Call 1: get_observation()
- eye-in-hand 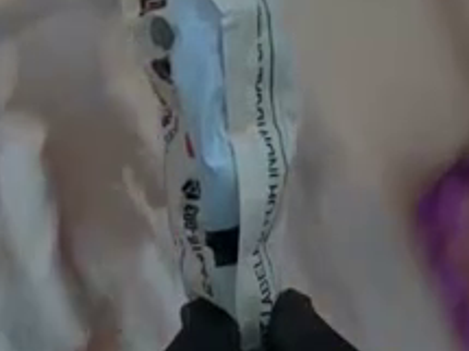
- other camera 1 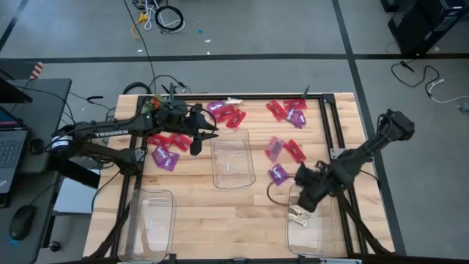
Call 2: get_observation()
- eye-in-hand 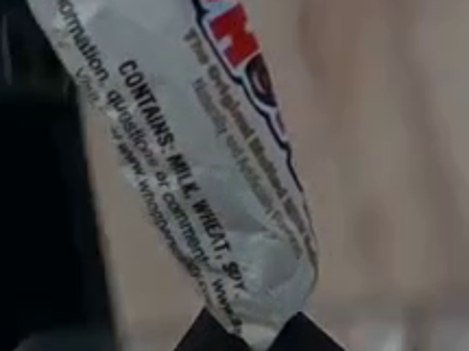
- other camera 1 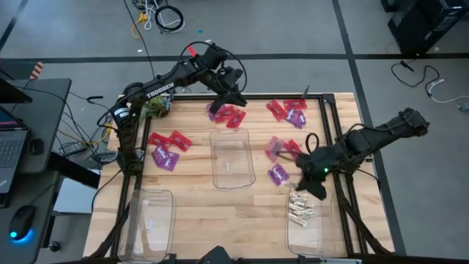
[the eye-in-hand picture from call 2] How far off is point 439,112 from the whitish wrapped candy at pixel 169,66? 25.1cm
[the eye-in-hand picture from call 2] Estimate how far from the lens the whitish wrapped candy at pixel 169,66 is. Looks like 8.5cm.
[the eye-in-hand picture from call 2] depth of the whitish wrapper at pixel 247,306 Roughly 9.0cm.
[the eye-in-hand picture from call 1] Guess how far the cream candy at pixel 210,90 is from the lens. Depth: 9.0cm.
